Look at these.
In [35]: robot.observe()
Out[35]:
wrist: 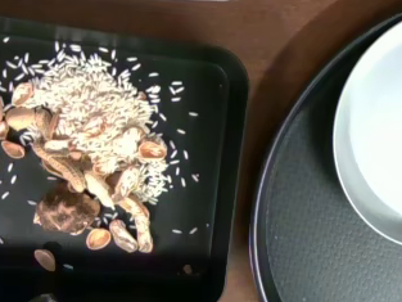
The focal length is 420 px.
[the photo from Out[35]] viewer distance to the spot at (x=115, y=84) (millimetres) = 308
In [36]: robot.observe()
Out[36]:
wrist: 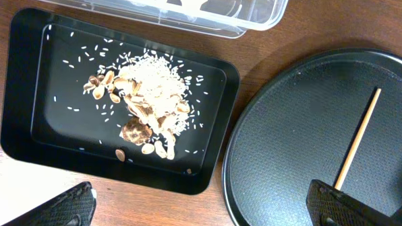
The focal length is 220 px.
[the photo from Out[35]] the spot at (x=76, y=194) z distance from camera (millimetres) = 304
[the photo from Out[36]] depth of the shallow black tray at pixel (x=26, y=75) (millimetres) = 283
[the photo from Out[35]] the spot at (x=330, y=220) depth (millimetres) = 329
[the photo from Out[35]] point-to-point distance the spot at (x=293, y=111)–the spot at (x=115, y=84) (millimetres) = 127
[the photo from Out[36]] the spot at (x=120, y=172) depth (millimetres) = 305
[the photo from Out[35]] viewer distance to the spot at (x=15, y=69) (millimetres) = 307
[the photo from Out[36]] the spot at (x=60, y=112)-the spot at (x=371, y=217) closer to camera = spot at (x=371, y=217)
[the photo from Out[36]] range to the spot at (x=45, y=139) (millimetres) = 314
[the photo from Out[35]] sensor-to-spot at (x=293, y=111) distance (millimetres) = 297
